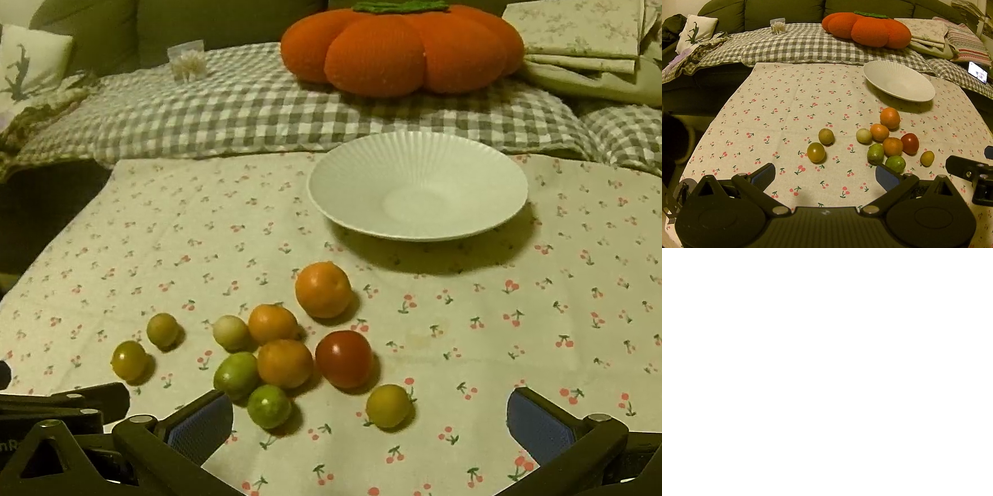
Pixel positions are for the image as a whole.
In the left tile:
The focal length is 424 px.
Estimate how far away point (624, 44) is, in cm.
49.8
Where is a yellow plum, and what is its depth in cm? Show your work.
Position in the image: (388, 404)
Edge pixels: (372, 422), (404, 389)
Span in pixels = √((404 - 372)² + (422 - 389)²) = 46 px
True span ≈ 2.8 cm
Depth = focal length × true span / span in pixels = 424 × 2.8 / 46 = 25.8 cm
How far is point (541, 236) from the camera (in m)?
0.382
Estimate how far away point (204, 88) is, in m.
0.589
